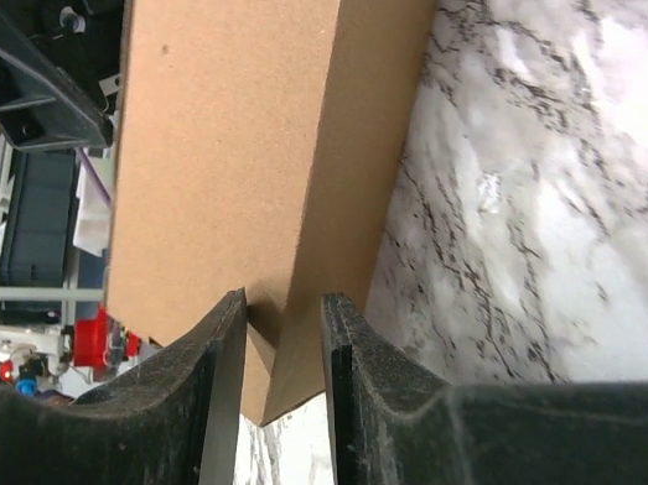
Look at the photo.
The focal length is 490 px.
the spot at (20, 253)/the spot at (135, 392) closer to camera:
The spot at (135, 392).
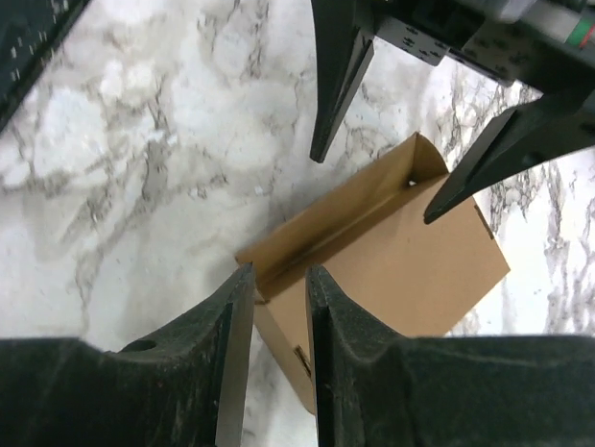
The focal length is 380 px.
the spot at (230, 186)/the spot at (32, 216) closer to camera:
The spot at (32, 216).
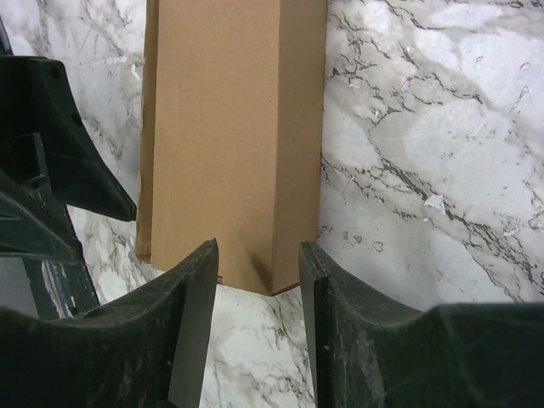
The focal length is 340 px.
the spot at (295, 303)/the spot at (185, 274) closer to camera:
The spot at (185, 274).
